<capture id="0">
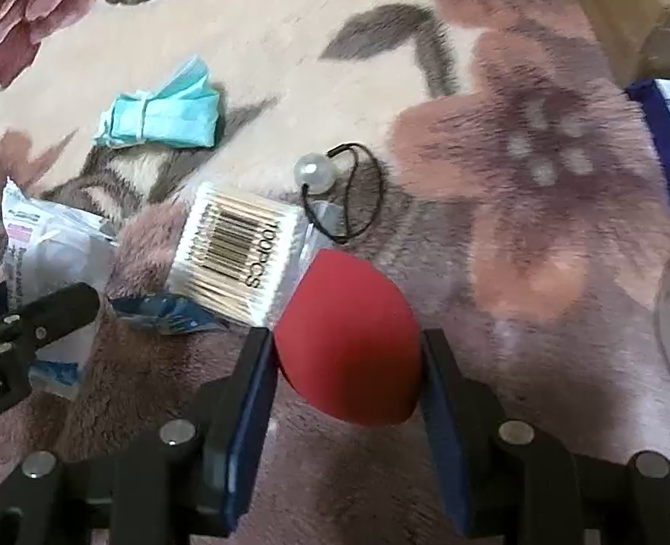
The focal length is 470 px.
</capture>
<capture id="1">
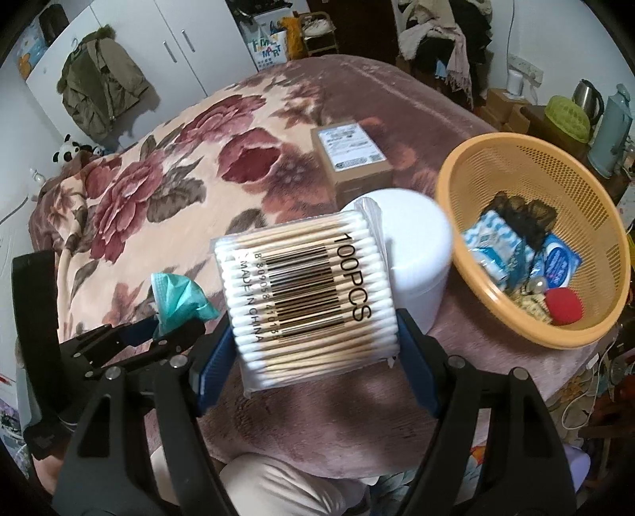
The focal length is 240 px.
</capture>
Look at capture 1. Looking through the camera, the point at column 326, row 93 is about 0.59 m away.
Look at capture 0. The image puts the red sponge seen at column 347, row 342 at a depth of 0.11 m.
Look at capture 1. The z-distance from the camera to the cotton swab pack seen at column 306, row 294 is 0.10 m.
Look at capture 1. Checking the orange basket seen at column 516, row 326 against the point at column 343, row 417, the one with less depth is the orange basket seen at column 516, row 326.
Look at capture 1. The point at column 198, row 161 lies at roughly 0.62 m from the camera.
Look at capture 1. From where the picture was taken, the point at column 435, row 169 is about 0.36 m away.
